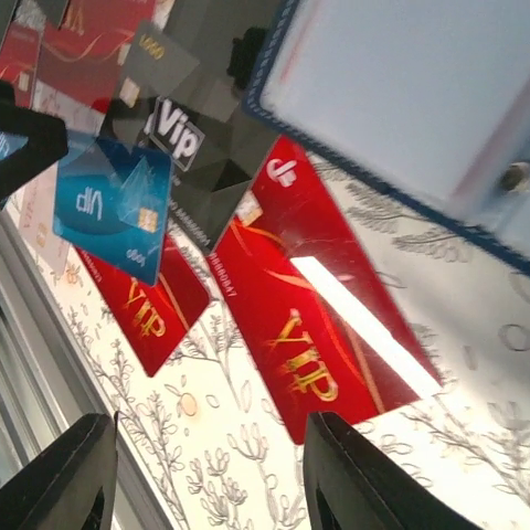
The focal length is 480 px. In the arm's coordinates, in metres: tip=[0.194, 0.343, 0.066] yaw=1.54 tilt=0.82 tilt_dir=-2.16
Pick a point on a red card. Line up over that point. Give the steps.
Red card: pixel (336, 350)
Going straight down, the gripper lands at: (352, 377)
Error right in the picture ≈ -0.005 m
Error up in the picture ≈ 0.008 m
Picture right, in the arm's axes = (cos(yaw), sin(yaw)) = (cos(1.54), sin(1.54)) = (0.031, 1.000)
Picture up, in the arm's axes = (-sin(yaw), cos(yaw)) = (-1.000, 0.031)
Move = error right × picture right + error up × picture up = -0.005 × (0.031, 1.000) + 0.008 × (-1.000, 0.031) = (-0.008, -0.005) m
Goal = tip + move = (0.194, 0.343) + (-0.008, -0.005) = (0.186, 0.338) m
Length of the move = √((-0.008)² + (-0.005)²) = 0.009 m
Lined up before the move (within 0.02 m)? 0.009 < 0.02, so yes
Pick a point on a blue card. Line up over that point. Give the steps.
Blue card: pixel (115, 177)
Going straight down, the gripper lands at: (352, 377)
Error right in the picture ≈ -0.108 m
Error up in the picture ≈ 0.070 m
Picture right, in the arm's axes = (cos(yaw), sin(yaw)) = (cos(1.54), sin(1.54)) = (0.031, 1.000)
Picture up, in the arm's axes = (-sin(yaw), cos(yaw)) = (-1.000, 0.031)
Move = error right × picture right + error up × picture up = -0.108 × (0.031, 1.000) + 0.070 × (-1.000, 0.031) = (-0.073, -0.106) m
Goal = tip + move = (0.194, 0.343) + (-0.073, -0.106) = (0.121, 0.237) m
Length of the move = √((-0.073)² + (-0.106)²) = 0.129 m
Lined up before the move (within 0.02 m)? 0.129 ≥ 0.02, so no
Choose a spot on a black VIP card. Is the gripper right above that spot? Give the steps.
Black VIP card: pixel (176, 115)
Going straight down, the gripper lands at: (352, 377)
Error right in the picture ≈ -0.069 m
Error up in the picture ≈ 0.088 m
Picture right, in the arm's axes = (cos(yaw), sin(yaw)) = (cos(1.54), sin(1.54)) = (0.031, 1.000)
Picture up, in the arm's axes = (-sin(yaw), cos(yaw)) = (-1.000, 0.031)
Move = error right × picture right + error up × picture up = -0.069 × (0.031, 1.000) + 0.088 × (-1.000, 0.031) = (-0.090, -0.066) m
Goal = tip + move = (0.194, 0.343) + (-0.090, -0.066) = (0.104, 0.277) m
Length of the move = √((-0.090)² + (-0.066)²) = 0.112 m
Lined up (within 0.02 m)? 0.112 ≥ 0.02, so no
